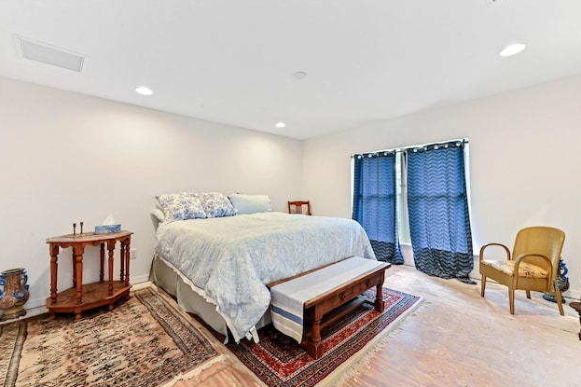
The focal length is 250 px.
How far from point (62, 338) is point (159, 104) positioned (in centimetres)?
257

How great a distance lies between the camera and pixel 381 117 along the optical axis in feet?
12.3

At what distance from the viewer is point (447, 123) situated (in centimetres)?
334

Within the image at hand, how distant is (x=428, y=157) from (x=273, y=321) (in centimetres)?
302

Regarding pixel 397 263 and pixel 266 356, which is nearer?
pixel 266 356

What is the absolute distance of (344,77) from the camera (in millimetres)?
2446

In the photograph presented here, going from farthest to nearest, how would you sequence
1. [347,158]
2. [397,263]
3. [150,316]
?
1. [347,158]
2. [397,263]
3. [150,316]

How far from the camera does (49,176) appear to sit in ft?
8.55

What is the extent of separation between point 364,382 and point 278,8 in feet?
7.68

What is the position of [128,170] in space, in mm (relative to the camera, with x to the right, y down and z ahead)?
(-2032, -294, 3091)

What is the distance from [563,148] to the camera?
2.55 metres

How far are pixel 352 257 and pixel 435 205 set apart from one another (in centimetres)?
167

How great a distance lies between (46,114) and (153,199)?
1.36 metres

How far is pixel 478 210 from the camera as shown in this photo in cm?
310

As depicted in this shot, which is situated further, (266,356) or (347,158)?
(347,158)

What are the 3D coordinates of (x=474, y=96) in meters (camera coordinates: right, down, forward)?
(2.28, -1.20, 3.00)

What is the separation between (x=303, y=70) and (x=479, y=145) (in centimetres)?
248

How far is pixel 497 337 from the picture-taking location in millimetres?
1890

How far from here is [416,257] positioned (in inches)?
141

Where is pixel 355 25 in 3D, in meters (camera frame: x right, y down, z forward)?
(0.45, -1.16, 1.67)

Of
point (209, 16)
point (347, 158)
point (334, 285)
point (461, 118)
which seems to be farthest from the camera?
point (347, 158)

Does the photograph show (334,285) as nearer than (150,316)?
Yes

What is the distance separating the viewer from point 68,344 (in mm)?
1849
